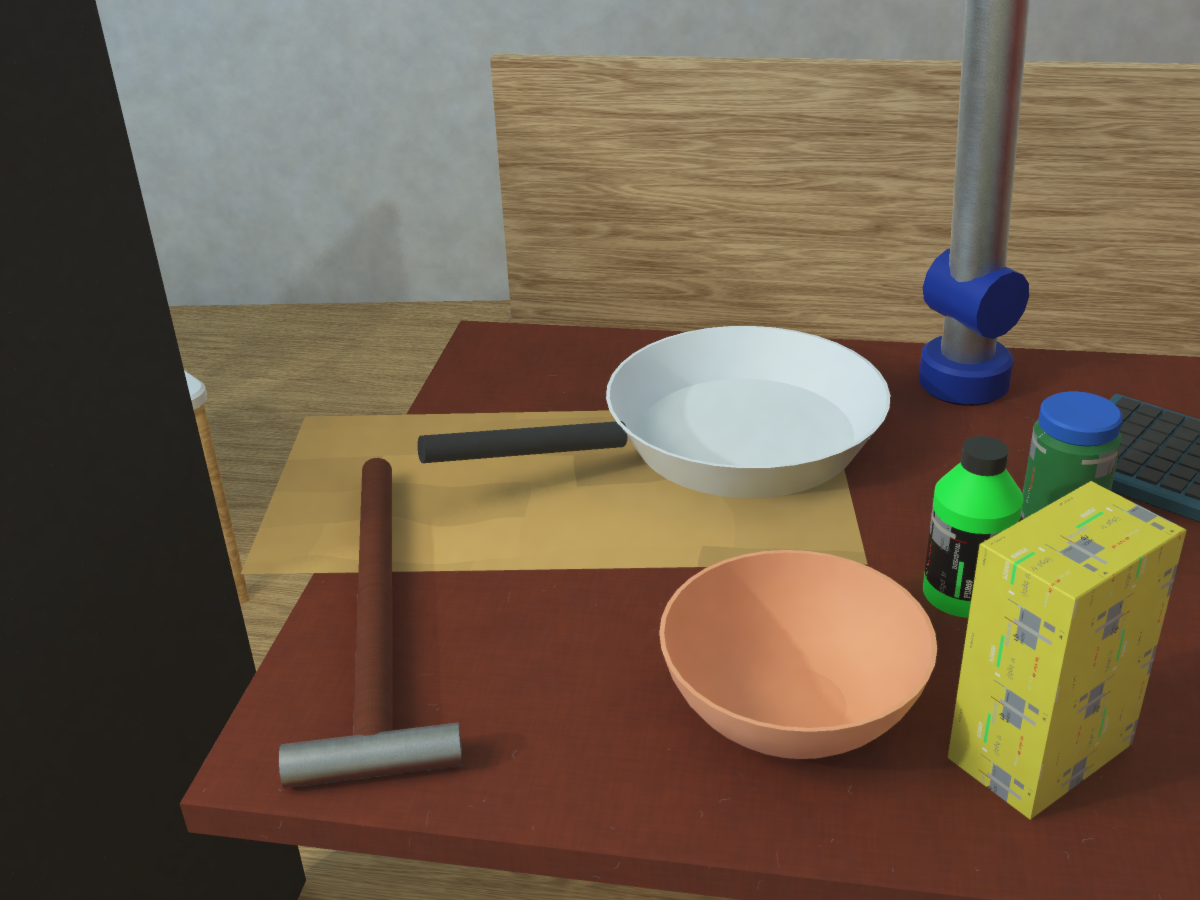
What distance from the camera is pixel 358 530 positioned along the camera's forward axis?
1035 mm

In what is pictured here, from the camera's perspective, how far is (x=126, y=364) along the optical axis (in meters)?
1.332

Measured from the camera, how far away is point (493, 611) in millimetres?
944

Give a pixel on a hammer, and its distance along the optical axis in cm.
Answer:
(372, 673), 85.5 cm

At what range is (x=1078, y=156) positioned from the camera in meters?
1.372

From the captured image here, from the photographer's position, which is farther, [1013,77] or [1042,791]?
[1013,77]

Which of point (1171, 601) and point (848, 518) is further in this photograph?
point (848, 518)

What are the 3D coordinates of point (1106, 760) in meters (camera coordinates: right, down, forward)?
(0.310, 0.190, 0.797)

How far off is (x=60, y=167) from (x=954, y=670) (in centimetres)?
90.1

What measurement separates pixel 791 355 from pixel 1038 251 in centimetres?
41.1

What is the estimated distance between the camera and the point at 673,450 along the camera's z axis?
3.638 feet

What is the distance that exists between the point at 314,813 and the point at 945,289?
2.248ft

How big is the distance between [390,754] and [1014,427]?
2.047 ft

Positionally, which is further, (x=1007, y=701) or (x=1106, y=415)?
(x=1106, y=415)

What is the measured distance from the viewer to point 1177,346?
146.6 cm

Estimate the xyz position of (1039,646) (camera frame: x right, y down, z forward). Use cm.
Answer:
(23.9, 10.7, 70.8)

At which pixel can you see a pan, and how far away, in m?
(718, 413), 1.157 m

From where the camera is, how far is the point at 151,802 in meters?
1.442

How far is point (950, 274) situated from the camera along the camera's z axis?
3.698 feet
